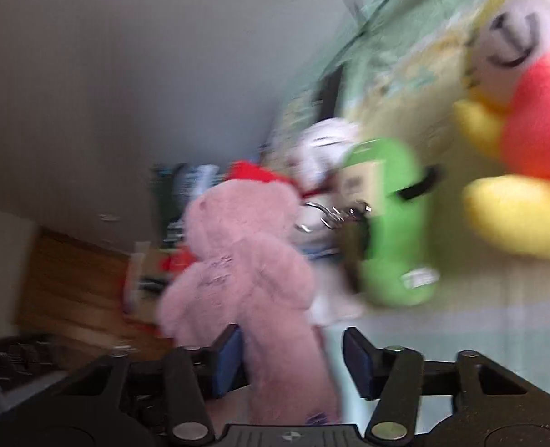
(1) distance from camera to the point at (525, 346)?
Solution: ~13.9 cm
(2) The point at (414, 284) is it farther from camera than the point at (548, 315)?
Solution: yes
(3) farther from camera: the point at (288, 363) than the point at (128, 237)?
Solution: no
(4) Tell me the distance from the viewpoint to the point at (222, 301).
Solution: ~16.4 cm
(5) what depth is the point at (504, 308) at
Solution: ~16.2 cm
